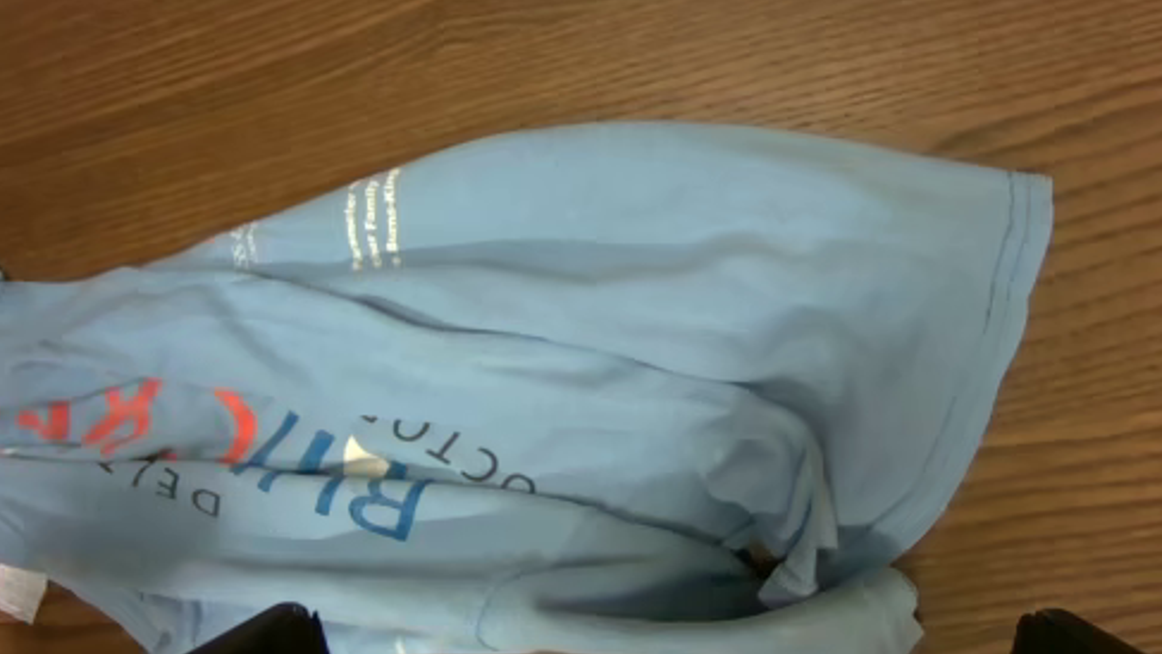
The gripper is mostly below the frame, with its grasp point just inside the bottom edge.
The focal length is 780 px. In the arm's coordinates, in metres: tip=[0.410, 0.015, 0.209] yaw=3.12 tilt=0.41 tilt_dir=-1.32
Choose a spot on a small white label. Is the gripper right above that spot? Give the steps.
Small white label: at (17, 585)
Going straight down, the gripper lands at: (731, 437)
Error right in the image ≈ -0.333 m
Error up in the image ≈ -0.079 m
Image right, in the arm's axes = (cos(yaw), sin(yaw)) = (cos(3.12), sin(3.12)) = (-1.000, 0.022)
Image up, in the arm's axes = (-sin(yaw), cos(yaw)) = (-0.022, -1.000)
Move = error right × image right + error up × image up = -0.333 × (-1.000, 0.022) + (-0.079) × (-0.022, -1.000) = (0.335, 0.072) m
Goal = tip + move = (0.410, 0.015) + (0.335, 0.072) = (0.745, 0.087) m
Distance to move = √(0.335² + 0.072²) = 0.343 m
Lined up (within 0.02 m)? 0.343 ≥ 0.02, so no
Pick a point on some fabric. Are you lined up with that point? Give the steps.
Fabric: at (607, 354)
Going straight down, the gripper lands at: (731, 437)
Error right in the image ≈ -0.049 m
Error up in the image ≈ 0.031 m
Image right, in the arm's axes = (cos(yaw), sin(yaw)) = (cos(3.12), sin(3.12)) = (-1.000, 0.022)
Image up, in the arm's axes = (-sin(yaw), cos(yaw)) = (-0.022, -1.000)
Move = error right × image right + error up × image up = -0.049 × (-1.000, 0.022) + 0.031 × (-0.022, -1.000) = (0.048, -0.032) m
Goal = tip + move = (0.410, 0.015) + (0.048, -0.032) = (0.458, -0.017) m
Distance to move = √(0.048² + (-0.032)²) = 0.058 m
Lined up (within 0.02 m)? 0.058 ≥ 0.02, so no
